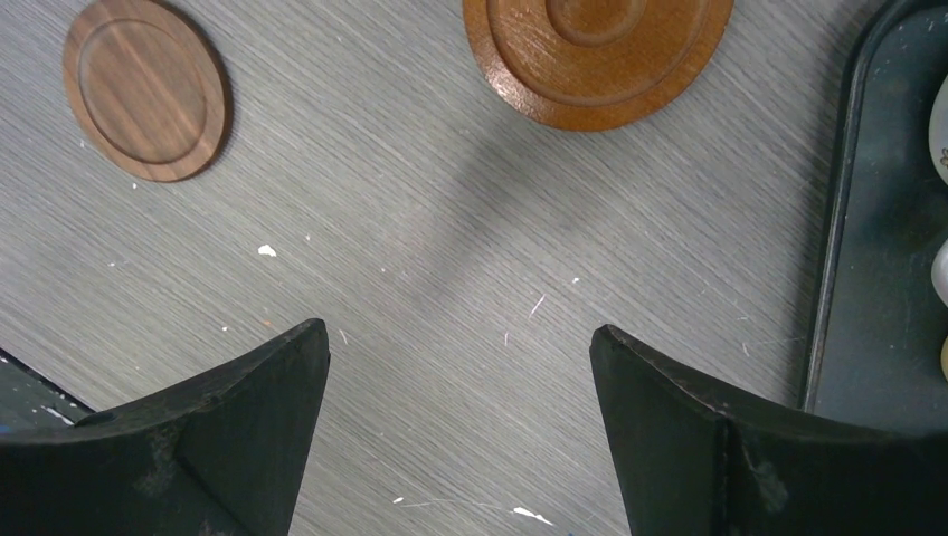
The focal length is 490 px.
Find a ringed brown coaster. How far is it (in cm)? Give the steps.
Pixel: (587, 61)
Edges: (479, 65), (704, 65)
Apparent span = 704 - 479 = 225 px
Actual span ≈ 9.5 cm
Depth = focal length · actual span / apparent span = 490 · 9.5 / 225 = 20.7 cm
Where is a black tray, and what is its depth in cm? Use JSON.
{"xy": [873, 382], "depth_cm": 24.7}
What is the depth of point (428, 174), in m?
0.244
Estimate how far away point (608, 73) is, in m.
0.207
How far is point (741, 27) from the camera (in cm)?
20.1
